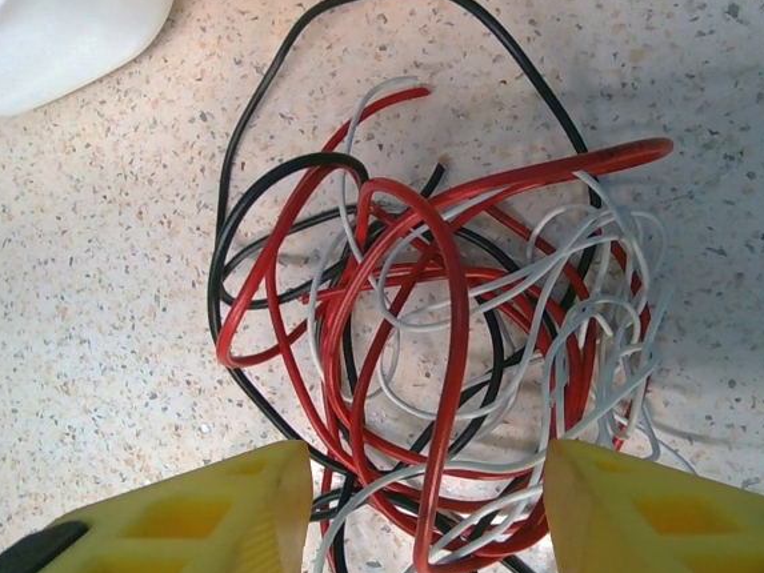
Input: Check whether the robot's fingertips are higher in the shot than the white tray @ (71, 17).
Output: No.
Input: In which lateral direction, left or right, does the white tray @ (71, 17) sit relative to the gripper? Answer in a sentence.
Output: Compared with the jaws, the white tray @ (71, 17) is off to the left.
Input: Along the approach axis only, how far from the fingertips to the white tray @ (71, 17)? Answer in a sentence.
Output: The white tray @ (71, 17) lies ahead of the gripper tips, along the gripper axis, by 131 mm.
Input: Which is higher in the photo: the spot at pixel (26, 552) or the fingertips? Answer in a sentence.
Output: In the photo, the fingertips appear higher than the spot at pixel (26, 552).
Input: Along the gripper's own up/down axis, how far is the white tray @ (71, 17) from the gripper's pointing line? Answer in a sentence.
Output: Relative to where the jaws point in the wrist view, the white tray @ (71, 17) is 73 mm up.
